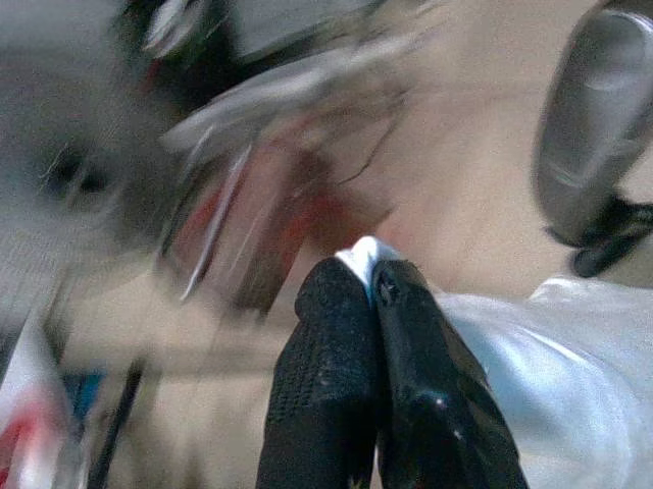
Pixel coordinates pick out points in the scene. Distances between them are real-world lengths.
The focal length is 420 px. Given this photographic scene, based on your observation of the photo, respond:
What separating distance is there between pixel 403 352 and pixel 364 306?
0.01 m

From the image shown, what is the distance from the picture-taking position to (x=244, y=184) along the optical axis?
92.5 centimetres

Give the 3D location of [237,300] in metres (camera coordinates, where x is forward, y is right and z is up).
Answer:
(0.867, -0.196, -0.115)

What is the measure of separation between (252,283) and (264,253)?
6.9cm

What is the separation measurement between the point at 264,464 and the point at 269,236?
844 millimetres

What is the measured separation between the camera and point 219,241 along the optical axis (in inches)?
36.48

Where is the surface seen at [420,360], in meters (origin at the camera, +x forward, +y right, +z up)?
(0.061, 0.013, -0.017)

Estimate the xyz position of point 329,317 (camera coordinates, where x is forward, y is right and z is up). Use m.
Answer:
(0.068, 0.000, -0.012)

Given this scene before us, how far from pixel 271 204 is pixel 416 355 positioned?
83.8 centimetres

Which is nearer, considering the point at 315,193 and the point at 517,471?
the point at 517,471

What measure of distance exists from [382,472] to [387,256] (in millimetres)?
47

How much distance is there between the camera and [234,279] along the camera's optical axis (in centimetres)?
87.6

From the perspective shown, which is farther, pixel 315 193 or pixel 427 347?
pixel 315 193

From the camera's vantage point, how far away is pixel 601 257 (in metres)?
0.81

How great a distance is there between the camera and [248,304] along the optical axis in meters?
0.88

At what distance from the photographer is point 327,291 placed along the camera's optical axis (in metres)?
0.07

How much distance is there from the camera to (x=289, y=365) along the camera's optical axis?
0.212 ft

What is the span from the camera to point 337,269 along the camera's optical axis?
0.08m

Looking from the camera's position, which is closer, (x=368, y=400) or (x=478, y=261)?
(x=368, y=400)

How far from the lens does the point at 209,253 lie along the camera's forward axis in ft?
3.06

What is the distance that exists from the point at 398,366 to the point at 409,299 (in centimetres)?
1.5
